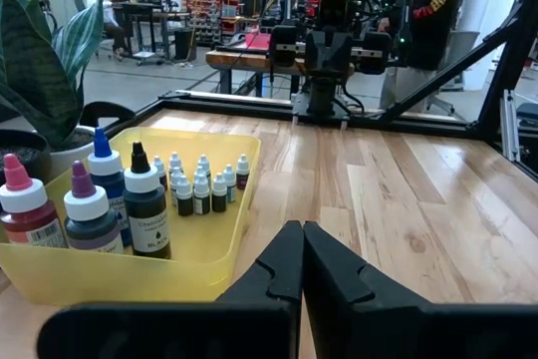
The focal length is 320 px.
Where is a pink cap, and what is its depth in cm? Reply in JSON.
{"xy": [18, 179], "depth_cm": 22.7}
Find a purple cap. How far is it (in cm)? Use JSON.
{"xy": [85, 189], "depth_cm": 22.4}
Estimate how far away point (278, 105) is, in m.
0.789
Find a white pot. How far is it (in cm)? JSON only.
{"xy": [62, 159], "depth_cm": 34.2}
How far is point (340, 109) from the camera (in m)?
0.747
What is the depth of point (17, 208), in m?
0.227
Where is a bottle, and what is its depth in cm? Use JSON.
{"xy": [29, 217], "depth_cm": 23.2}
